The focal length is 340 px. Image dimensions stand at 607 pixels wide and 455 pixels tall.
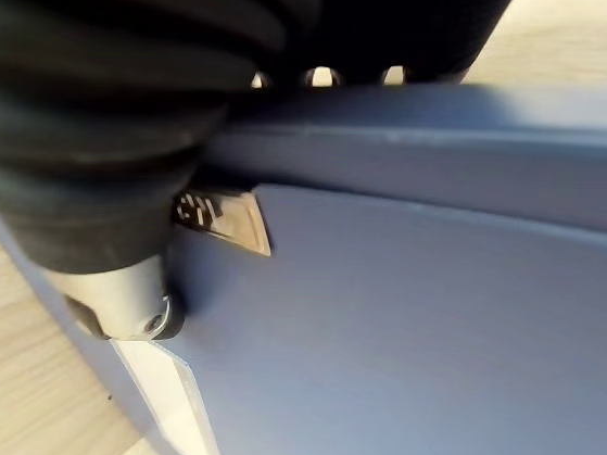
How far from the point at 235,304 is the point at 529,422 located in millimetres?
80

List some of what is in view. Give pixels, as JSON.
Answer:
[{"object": "plain blue folder", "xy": [414, 332]}]

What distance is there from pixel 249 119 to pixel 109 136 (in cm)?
2.7

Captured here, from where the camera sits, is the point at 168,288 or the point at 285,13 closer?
the point at 285,13

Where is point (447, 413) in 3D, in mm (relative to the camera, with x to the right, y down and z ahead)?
(34, 43, 82)

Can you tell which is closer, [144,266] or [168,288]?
[144,266]

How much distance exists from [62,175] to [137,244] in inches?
1.17

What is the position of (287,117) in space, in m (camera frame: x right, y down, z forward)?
(-0.003, -0.022, 0.071)

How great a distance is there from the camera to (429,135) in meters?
0.06

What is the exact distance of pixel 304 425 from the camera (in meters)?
0.12

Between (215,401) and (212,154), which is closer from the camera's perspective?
(212,154)

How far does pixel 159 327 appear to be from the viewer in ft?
0.40

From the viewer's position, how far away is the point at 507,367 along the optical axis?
2.69 inches

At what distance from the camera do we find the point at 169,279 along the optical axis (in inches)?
5.05

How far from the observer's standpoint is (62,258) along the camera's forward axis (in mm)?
79

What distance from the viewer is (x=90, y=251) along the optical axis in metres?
0.08

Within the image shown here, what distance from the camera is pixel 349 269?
76mm

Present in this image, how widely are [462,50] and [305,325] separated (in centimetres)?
7.3
